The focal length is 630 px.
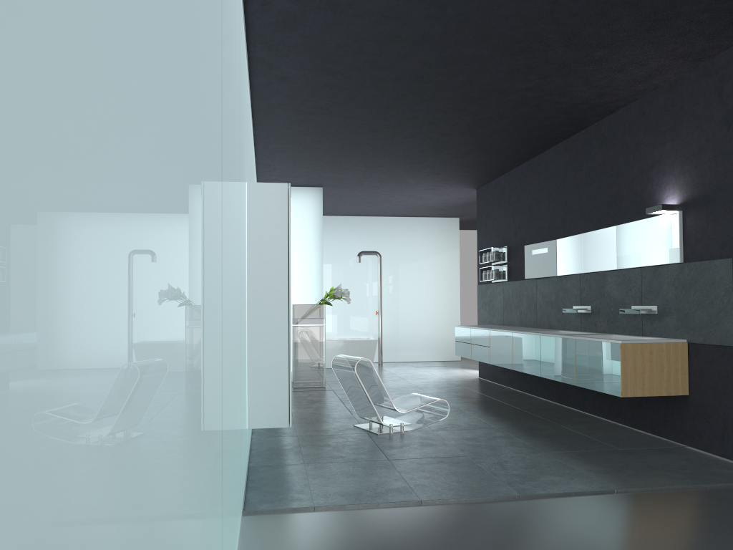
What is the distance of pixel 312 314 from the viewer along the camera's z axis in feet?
37.6

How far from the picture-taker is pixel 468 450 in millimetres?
6317

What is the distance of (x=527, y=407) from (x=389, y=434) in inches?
106

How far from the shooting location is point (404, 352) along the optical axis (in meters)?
16.4

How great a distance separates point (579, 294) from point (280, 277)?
4.63m

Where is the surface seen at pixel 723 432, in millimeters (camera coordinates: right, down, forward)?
(3328, 1343, 5919)

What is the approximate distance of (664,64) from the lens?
6198mm

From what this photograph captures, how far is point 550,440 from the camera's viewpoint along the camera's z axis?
6.76m

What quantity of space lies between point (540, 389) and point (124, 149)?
9.73m

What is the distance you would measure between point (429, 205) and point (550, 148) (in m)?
5.39

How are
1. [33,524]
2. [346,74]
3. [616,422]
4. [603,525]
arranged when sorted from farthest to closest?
[616,422]
[346,74]
[603,525]
[33,524]

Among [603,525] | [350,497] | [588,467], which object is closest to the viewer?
[603,525]

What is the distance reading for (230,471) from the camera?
3.05 meters

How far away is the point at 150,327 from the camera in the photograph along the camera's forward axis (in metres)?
0.97

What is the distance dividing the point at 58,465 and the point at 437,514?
13.9 feet

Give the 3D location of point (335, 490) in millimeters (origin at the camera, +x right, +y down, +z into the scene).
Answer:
(-244, 1583, 4975)

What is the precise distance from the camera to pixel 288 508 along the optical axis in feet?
15.0

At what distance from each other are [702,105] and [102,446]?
269 inches

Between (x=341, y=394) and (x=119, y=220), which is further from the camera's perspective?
(x=341, y=394)

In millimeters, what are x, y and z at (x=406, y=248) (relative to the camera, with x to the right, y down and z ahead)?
(1034, -1058, 16512)

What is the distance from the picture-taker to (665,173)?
266 inches

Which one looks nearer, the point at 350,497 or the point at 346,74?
the point at 350,497

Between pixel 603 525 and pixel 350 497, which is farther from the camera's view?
pixel 350 497
